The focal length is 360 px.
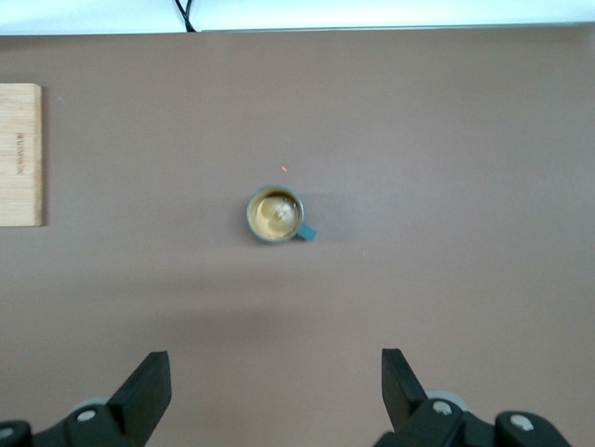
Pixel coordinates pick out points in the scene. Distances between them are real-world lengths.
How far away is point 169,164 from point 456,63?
51.8 centimetres

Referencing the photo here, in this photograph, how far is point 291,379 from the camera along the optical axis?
23.62 inches

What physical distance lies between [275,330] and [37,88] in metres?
0.570

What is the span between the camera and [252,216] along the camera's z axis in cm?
57.1

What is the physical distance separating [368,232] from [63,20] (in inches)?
24.72

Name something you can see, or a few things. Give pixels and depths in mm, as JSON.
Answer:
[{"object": "cup", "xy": [274, 215], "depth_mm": 589}]

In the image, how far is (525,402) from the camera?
599 millimetres

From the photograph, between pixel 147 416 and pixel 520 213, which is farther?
pixel 520 213

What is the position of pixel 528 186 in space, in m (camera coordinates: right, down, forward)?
(0.389, -0.065, 0.607)

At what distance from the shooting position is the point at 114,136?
0.610 meters

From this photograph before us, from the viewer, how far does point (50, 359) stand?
0.601 m

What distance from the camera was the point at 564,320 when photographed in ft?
1.974

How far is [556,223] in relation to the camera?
23.83 inches

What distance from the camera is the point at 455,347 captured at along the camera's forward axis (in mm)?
601

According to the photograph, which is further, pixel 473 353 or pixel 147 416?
pixel 473 353

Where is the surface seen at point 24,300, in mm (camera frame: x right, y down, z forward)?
(-466, 127, 603)

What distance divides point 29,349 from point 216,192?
0.412 meters
